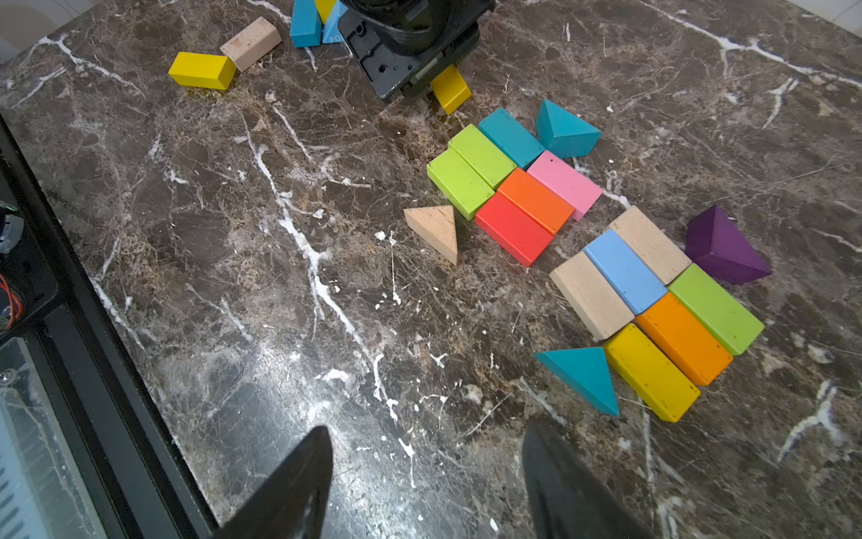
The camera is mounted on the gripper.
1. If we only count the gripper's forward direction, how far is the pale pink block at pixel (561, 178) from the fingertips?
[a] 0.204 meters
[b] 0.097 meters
[a] 0.204 meters
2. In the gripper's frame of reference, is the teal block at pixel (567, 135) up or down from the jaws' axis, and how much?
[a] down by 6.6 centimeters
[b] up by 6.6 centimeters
[b] up by 6.6 centimeters
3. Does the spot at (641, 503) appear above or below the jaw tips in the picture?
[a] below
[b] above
[a] below
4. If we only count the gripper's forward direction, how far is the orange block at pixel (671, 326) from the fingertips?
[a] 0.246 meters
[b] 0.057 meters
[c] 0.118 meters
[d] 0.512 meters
[c] 0.118 meters
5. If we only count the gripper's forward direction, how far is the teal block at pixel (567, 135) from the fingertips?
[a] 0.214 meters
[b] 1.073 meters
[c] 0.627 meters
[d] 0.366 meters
[a] 0.214 meters
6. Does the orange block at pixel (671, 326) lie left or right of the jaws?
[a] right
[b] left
[a] right
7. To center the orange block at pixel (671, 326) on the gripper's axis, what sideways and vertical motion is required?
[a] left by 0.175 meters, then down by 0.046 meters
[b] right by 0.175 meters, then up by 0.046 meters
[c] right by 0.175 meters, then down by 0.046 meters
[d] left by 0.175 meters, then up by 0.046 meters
[c] right by 0.175 meters, then down by 0.046 meters
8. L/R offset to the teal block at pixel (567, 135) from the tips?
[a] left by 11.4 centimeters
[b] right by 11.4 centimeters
[b] right by 11.4 centimeters
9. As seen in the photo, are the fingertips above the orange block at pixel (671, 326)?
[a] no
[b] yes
[a] no
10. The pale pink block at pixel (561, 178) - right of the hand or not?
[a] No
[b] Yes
[b] Yes
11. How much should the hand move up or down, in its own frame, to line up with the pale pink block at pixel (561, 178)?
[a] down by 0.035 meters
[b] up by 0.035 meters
[b] up by 0.035 meters
